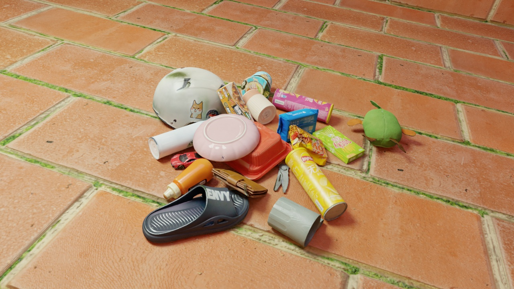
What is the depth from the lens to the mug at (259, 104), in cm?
127.8
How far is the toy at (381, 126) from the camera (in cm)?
123.8
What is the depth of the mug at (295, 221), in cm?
89.7
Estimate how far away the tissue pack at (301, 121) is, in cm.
119.7
